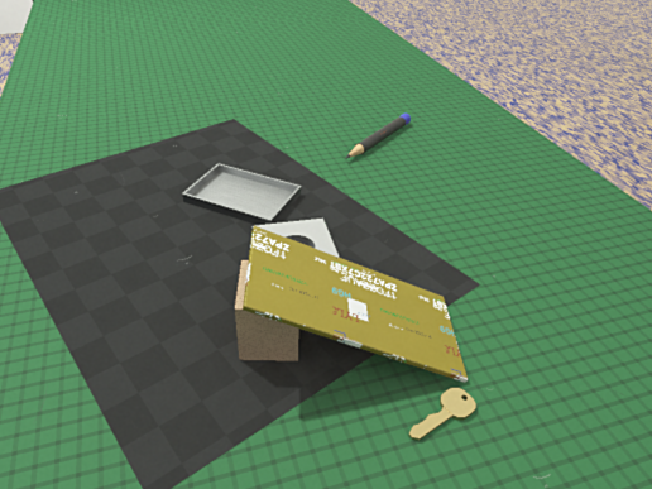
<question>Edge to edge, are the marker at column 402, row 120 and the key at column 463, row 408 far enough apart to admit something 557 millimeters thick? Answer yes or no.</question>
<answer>no</answer>
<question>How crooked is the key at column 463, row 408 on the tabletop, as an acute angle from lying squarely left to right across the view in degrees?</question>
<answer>37</answer>
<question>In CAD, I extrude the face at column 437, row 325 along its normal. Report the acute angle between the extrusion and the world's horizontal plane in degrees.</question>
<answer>66</answer>
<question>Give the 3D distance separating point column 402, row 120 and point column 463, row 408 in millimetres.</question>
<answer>389</answer>
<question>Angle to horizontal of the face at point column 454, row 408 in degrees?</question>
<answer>2</answer>
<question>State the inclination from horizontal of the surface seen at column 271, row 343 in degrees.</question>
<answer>90</answer>
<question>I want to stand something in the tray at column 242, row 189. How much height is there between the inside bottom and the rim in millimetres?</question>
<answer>8</answer>
